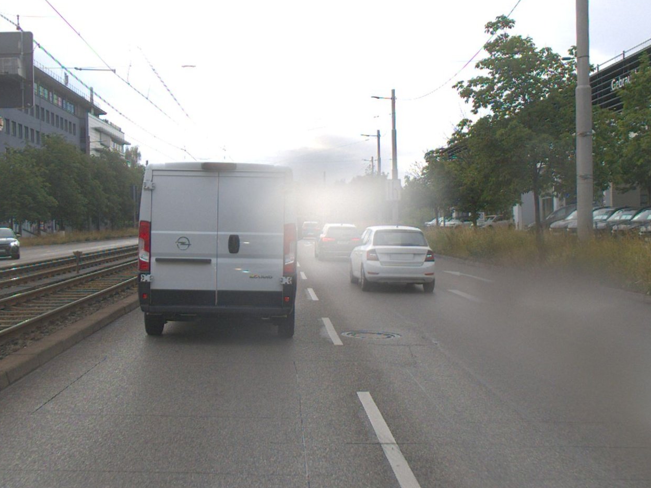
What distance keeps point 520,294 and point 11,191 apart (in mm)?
59919

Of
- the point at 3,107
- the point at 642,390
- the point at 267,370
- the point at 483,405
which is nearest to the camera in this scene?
the point at 483,405

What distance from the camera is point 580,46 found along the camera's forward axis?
2558 centimetres

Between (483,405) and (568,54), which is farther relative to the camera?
(568,54)

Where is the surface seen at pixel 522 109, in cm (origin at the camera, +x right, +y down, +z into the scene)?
(661, -431, 2858)

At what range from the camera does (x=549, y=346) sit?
11.1 m

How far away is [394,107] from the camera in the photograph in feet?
221

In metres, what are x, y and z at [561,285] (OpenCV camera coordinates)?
(6.15, 1.03, 22.47)

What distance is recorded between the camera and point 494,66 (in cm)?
2850

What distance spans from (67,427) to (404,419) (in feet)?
8.56

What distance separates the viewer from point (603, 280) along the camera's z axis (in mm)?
19812

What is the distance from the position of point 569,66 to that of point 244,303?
22.4 m

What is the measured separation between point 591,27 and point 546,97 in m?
4.75

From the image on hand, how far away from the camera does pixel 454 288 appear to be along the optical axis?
65.7 ft

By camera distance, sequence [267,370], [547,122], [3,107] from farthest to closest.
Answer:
1. [3,107]
2. [547,122]
3. [267,370]

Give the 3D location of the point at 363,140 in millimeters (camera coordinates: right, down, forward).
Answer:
(3012, -7807, 66970)

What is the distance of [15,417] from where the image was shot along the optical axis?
21.4ft

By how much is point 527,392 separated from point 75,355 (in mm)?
4927

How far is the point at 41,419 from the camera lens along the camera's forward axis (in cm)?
646

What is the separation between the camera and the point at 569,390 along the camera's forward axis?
8271mm

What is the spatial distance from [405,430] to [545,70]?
25175 millimetres

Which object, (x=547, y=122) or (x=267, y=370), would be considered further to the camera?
(x=547, y=122)

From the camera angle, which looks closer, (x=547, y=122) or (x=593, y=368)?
(x=593, y=368)
